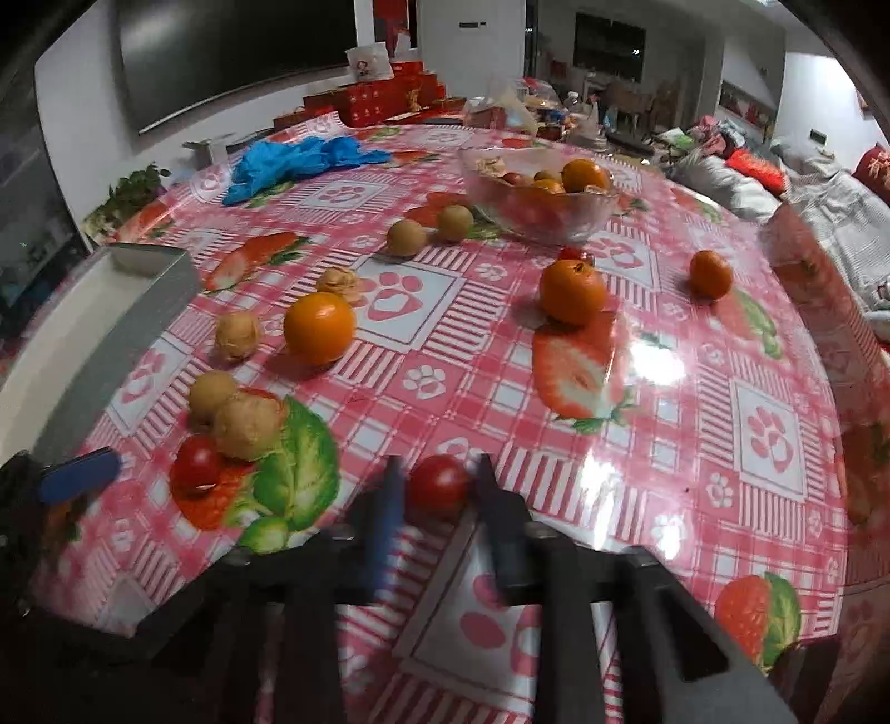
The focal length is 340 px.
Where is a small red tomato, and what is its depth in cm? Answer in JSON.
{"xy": [440, 478], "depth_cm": 11.3}
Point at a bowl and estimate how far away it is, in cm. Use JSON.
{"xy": [529, 212], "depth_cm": 20.4}
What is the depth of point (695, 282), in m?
0.200
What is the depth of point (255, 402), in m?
0.125
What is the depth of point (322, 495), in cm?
12.5
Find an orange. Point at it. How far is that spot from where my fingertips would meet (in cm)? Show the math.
Where the fingertips would meet: at (438, 474), depth ≈ 12.9 cm
Orange: at (320, 323), depth ≈ 14.4 cm
Ahead = object depth - fingertip depth = 14.4 - 12.9 = 1.5 cm
Right of the fingertips ≈ -5.2 cm
Down from the fingertips ≈ -6.2 cm
Total distance = sqrt(ahead^2 + right^2 + down^2) = sqrt(1.5^2 + (-5.2)^2 + (-6.2)^2) = 8.2 cm
